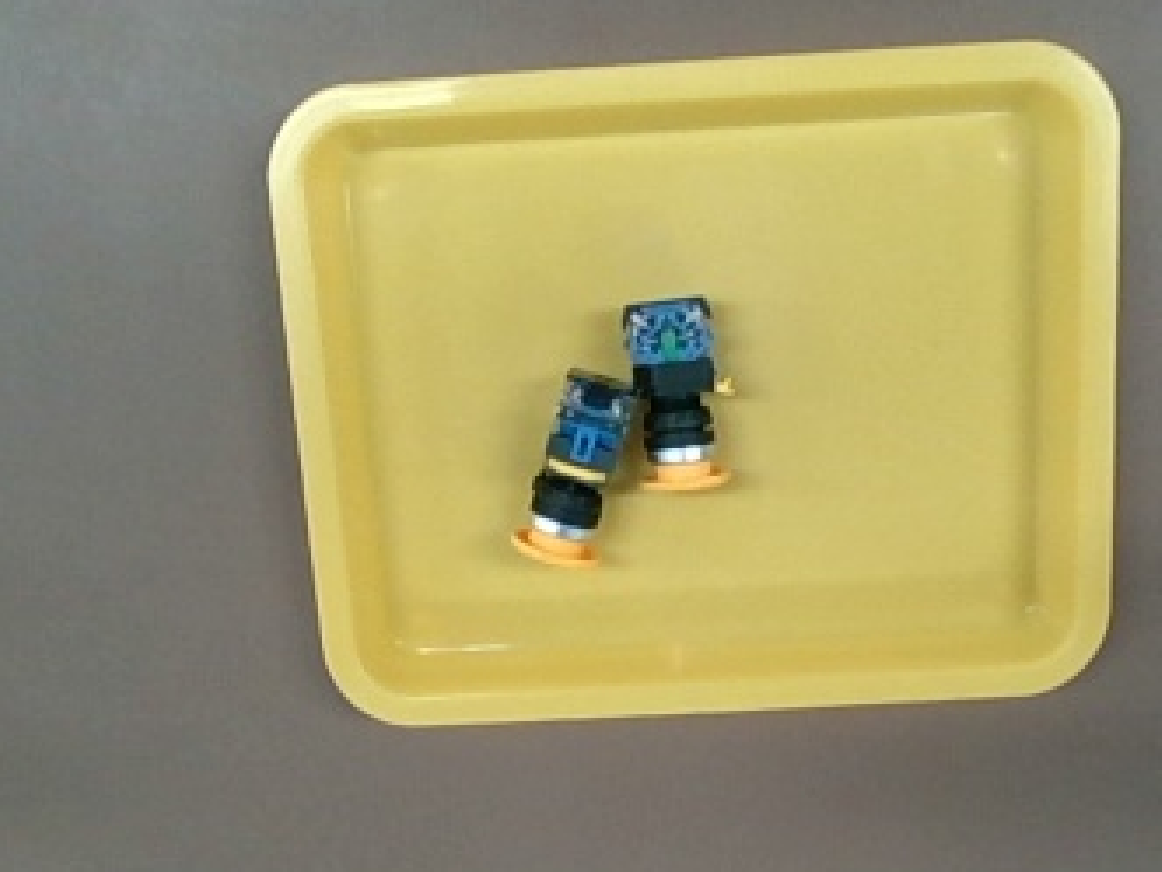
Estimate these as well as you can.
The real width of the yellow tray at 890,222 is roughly 33.3 cm.
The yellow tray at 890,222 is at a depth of 56.0 cm.
